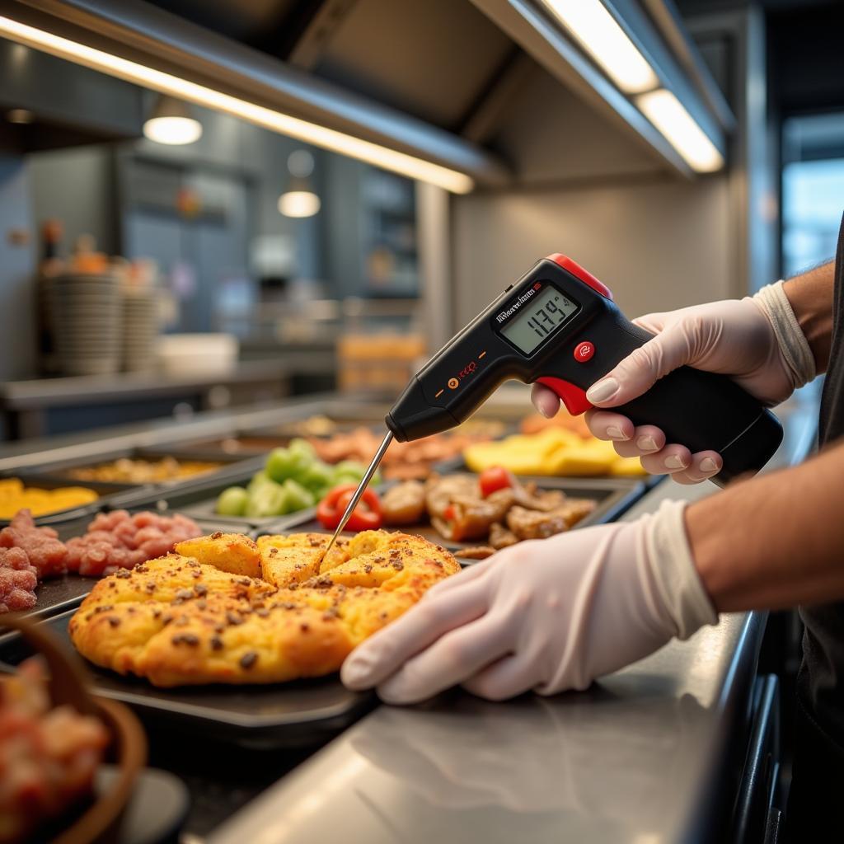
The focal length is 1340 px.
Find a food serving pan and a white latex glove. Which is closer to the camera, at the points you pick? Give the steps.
Food serving pan: at (569, 486), depth ≈ 108.8 cm
White latex glove: at (542, 616), depth ≈ 62.6 cm
Depths: 62.6 < 108.8
Answer: white latex glove
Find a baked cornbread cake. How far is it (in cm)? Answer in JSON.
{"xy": [255, 611], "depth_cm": 64.9}
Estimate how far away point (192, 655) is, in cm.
62.2
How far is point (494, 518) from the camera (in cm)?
93.5
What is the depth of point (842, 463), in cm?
58.3
